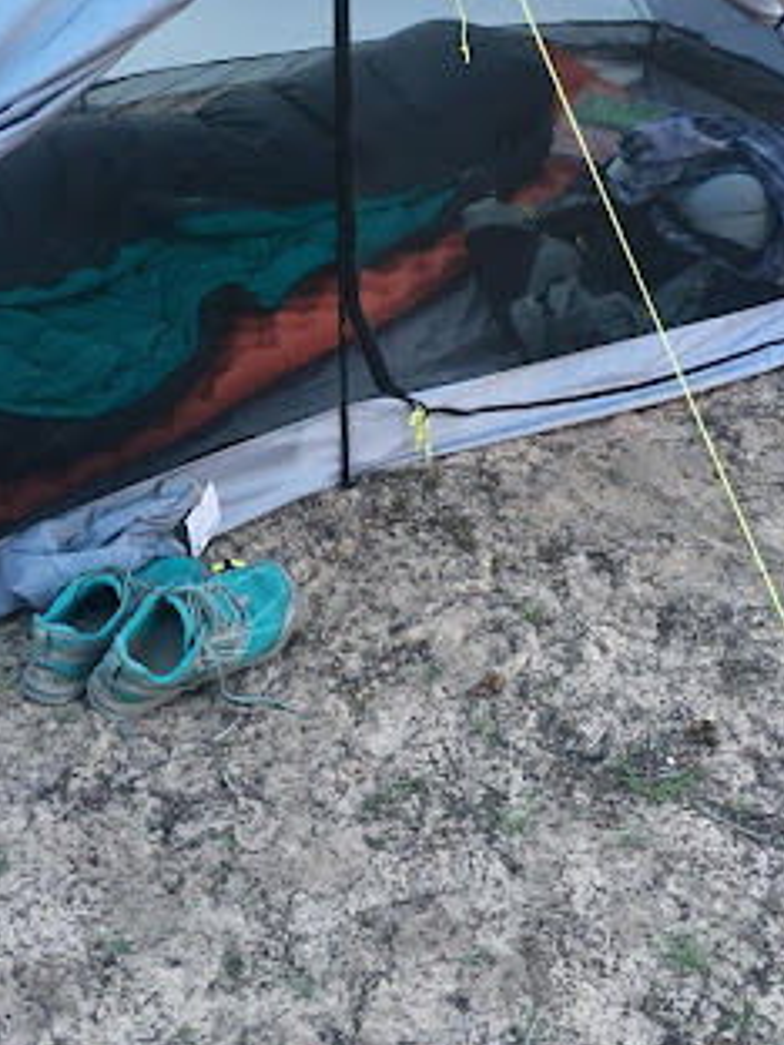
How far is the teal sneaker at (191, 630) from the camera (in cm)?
271.5
